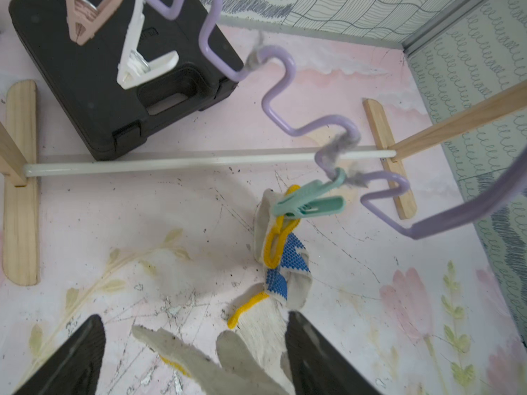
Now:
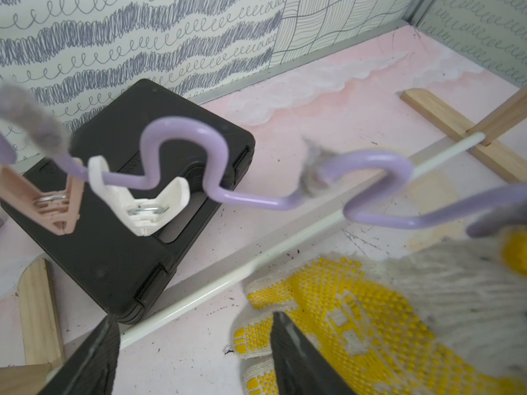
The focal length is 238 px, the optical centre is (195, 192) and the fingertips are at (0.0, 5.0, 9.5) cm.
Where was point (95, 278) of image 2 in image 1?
[85, 106]
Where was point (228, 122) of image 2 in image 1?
[229, 45]
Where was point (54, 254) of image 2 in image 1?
[50, 75]
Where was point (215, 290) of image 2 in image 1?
[170, 164]
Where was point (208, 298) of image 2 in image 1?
[162, 167]
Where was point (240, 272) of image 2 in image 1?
[192, 161]
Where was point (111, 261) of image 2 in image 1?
[101, 102]
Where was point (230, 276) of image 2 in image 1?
[184, 160]
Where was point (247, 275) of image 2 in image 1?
[196, 166]
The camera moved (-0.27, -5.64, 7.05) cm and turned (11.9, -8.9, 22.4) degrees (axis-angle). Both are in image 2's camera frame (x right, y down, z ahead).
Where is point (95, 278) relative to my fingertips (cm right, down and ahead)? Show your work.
In image 1: (85, 106)
Lens distortion: small, but non-square pixels can throw off triangulation
Estimated depth ≈ 20.3 cm
Right of the camera ≈ -8.5 cm
Down from the camera ≈ 6.8 cm
Offset = (right, down, depth) - fingertips = (-8.5, 6.8, 20.3) - (0.0, 5.0, 9.5) = (-8.5, 1.8, 10.8) cm
Would the fingertips close on that exact spot? no
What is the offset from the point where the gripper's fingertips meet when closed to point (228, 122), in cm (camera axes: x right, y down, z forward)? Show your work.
In image 1: (229, 45)
Lens distortion: small, but non-square pixels can throw off triangulation
Estimated depth ≈ 28.7 cm
Right of the camera ≈ 4.0 cm
Down from the camera ≈ -7.9 cm
Offset = (right, down, depth) - fingertips = (4.0, -7.9, 28.7) - (0.0, 5.0, 9.5) = (4.0, -12.9, 19.2) cm
Would the fingertips close on that exact spot? no
